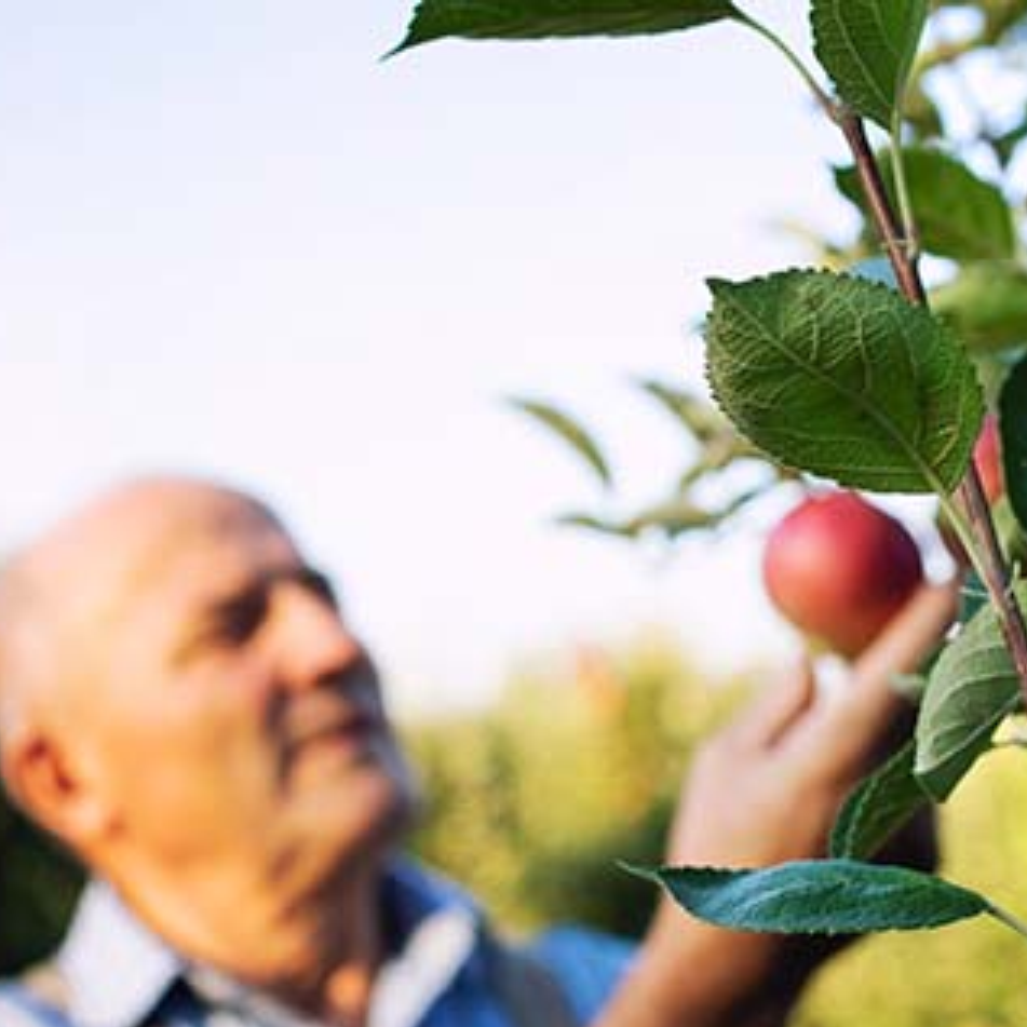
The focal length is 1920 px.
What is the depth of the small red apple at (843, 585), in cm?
90.1
